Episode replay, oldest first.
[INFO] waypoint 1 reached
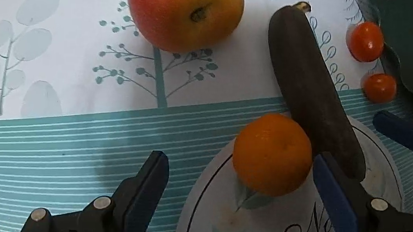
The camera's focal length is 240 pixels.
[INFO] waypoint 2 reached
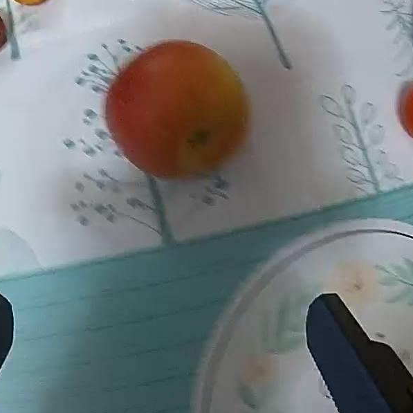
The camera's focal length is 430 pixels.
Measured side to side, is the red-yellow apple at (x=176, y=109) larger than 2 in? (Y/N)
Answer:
Y
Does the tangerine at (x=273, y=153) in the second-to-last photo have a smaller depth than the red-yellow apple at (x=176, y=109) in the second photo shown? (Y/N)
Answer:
Y
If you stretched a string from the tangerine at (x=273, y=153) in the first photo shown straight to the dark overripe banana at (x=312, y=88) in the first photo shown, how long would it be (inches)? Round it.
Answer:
2 in
